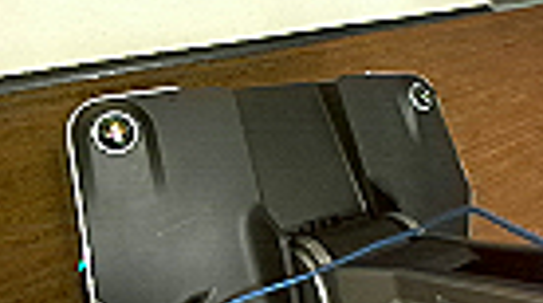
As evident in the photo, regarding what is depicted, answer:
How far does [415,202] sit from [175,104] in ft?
1.379

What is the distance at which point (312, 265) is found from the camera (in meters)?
0.418

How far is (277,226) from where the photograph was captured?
0.494 meters

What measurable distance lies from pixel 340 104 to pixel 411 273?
336mm

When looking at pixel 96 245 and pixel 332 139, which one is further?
pixel 332 139

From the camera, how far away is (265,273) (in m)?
0.457

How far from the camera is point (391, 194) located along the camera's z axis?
0.585 metres

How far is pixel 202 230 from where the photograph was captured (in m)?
0.454

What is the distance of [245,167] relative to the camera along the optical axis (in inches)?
19.65

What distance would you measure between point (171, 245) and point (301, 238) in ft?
0.528

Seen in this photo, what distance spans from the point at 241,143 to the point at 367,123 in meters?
0.234

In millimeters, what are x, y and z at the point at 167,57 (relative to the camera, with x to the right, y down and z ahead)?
(-229, -207, 781)

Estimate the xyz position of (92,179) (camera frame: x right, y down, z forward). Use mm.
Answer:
(-214, 33, 424)

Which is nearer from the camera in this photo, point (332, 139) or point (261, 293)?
point (261, 293)

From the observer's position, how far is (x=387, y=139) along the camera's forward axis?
620mm

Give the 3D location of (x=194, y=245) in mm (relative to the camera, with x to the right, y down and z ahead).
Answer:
(-96, 119, 446)

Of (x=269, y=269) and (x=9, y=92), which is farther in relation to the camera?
(x=9, y=92)

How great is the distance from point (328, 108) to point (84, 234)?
1.387ft

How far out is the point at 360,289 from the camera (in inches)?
14.82

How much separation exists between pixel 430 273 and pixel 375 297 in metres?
0.069

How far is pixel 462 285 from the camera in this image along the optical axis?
0.934 feet
